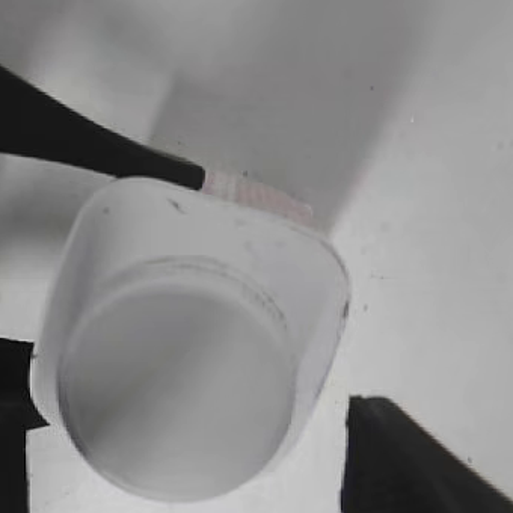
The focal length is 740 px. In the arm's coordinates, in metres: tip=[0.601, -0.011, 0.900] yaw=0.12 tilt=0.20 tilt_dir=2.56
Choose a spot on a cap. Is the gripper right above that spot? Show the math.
Cap: at (174, 388)
Where the gripper would land: (186, 453)
Offset right in the picture ≈ -0.002 m
Offset up in the picture ≈ 0.011 m
Picture right, in the arm's axes = (cos(yaw), sin(yaw)) = (cos(0.12), sin(0.12)) = (0.993, 0.120)
Picture up, in the arm's axes = (-sin(yaw), cos(yaw)) = (-0.120, 0.993)
Move = offset right · picture right + offset up · picture up = -0.002 · (0.993, 0.120) + 0.011 · (-0.120, 0.993) = (-0.003, 0.011) m
Goal = tip + move = (0.601, -0.011) + (-0.003, 0.011) = (0.598, 0.000) m
Length of the move = √((-0.003)² + 0.011²) = 0.011 m
Lined up (within 0.02 m)? 0.011 < 0.02, so yes
